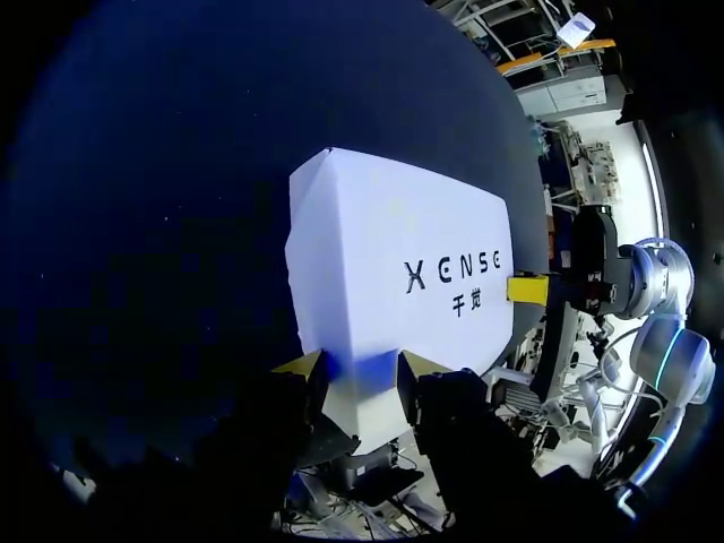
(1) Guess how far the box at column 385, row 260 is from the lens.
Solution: The depth is 10.3 centimetres.
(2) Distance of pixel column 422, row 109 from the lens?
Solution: I'd say 19.5 centimetres.
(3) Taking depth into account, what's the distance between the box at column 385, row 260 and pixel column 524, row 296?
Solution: About 18.8 centimetres, straight-line.
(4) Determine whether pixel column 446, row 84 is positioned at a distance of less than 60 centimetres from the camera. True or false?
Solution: true
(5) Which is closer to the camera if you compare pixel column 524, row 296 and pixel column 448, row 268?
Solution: That's pixel column 448, row 268.
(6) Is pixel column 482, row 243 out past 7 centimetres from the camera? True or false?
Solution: true
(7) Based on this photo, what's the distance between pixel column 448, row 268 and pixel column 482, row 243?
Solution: That's roughly 5.0 centimetres.
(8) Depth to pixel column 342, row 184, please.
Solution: 9.2 centimetres.
